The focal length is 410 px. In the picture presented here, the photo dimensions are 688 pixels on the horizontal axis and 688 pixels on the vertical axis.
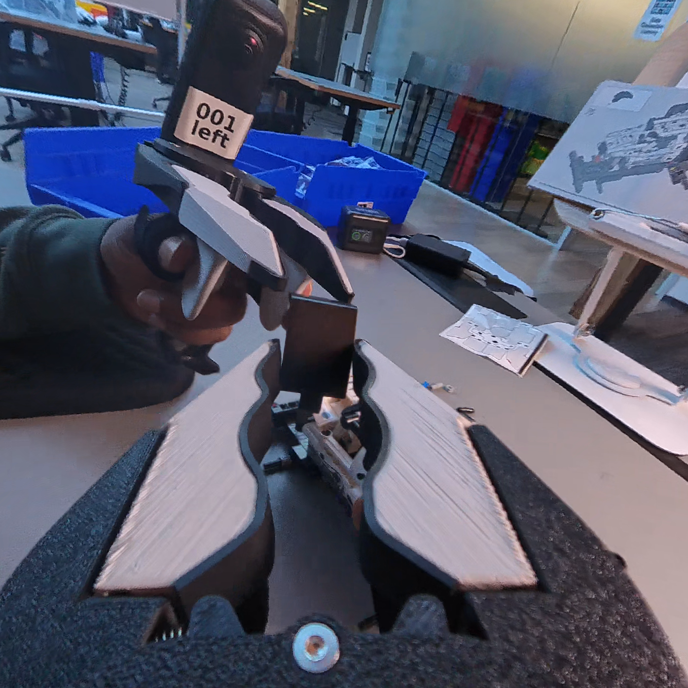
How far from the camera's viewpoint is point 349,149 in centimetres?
95.2

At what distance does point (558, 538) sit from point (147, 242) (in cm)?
20.2

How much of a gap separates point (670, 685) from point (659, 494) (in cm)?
39.8

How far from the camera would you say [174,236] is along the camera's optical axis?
19.6 centimetres

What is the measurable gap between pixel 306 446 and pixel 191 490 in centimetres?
21.8

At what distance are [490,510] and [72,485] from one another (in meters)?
0.254

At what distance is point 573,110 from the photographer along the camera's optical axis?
398.3 centimetres

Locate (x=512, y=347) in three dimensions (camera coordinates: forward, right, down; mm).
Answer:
(520, 205, 9)

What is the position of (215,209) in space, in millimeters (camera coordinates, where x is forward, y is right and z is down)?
(169, -53, -53)

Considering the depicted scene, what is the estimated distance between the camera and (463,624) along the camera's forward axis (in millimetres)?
60

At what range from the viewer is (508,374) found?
1.553 feet

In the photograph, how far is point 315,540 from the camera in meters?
0.242

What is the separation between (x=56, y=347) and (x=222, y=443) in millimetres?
288

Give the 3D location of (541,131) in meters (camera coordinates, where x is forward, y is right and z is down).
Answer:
(4.491, 1.954, -2.089)

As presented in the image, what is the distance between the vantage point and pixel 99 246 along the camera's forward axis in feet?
0.864

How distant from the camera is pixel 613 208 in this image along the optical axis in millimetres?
465

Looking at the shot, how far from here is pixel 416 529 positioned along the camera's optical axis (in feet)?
0.227

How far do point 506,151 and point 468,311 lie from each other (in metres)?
4.860
